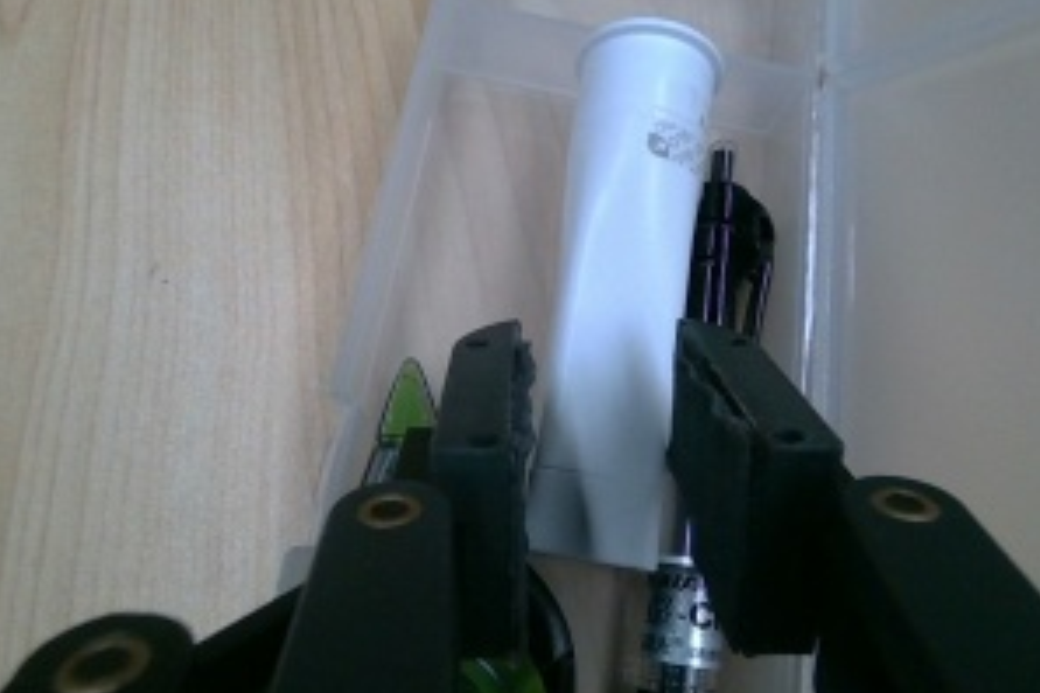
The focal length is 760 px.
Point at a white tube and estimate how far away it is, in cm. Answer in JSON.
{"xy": [653, 64], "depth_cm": 12.8}
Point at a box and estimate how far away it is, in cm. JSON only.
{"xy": [996, 110], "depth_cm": 14.8}
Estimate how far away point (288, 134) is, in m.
0.14
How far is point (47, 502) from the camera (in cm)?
11.9
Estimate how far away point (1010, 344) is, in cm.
14.4
